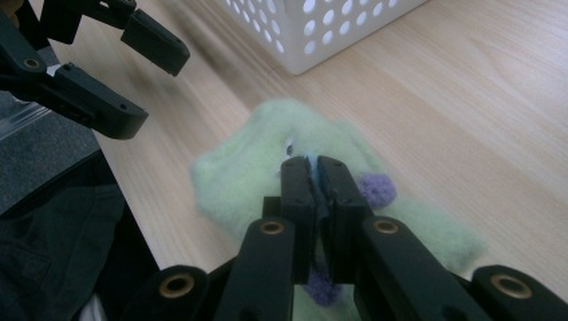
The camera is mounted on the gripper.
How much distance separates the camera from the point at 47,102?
5.2 in
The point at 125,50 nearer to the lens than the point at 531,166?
no
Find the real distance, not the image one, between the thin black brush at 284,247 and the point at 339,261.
No thin black brush in view, so I can't say.
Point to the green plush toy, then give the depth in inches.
268,153, 6.3 in
